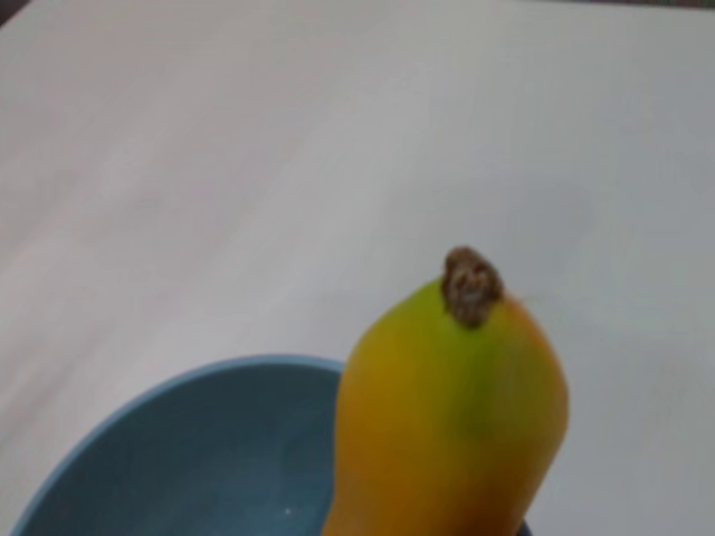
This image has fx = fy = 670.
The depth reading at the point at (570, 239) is 35 cm.
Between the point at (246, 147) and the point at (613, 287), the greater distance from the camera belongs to the point at (246, 147).
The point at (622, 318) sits 31 cm from the camera.
